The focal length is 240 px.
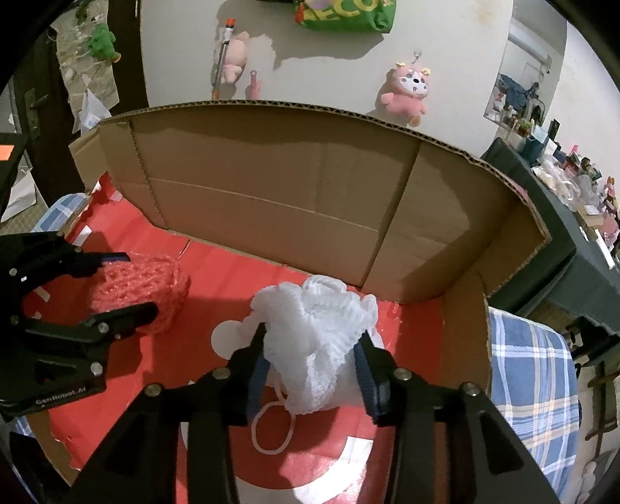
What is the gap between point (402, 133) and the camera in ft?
0.309

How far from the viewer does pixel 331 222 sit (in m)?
0.153

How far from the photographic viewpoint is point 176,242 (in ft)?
0.702

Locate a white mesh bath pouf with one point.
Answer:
[316,333]

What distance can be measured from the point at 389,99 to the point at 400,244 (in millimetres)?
809

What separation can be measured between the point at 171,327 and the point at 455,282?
223mm

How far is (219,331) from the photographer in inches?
6.61

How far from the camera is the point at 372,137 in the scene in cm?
10.1

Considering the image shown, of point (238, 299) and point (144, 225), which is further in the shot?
point (144, 225)

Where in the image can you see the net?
(143, 287)

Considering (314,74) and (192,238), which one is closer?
(192,238)

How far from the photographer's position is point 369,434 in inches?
5.26

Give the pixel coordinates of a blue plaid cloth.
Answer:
(531, 388)

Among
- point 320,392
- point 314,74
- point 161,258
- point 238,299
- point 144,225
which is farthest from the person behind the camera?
point 314,74

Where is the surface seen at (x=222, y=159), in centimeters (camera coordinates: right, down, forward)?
(-5.8, -7.2, 13.7)

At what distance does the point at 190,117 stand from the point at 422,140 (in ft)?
0.447

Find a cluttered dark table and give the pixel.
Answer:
[570, 219]

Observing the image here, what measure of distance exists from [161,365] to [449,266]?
22.3cm

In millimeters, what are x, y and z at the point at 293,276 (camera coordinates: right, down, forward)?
(-15, 6, 201)

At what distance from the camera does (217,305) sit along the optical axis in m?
0.180

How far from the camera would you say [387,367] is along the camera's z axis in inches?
3.31
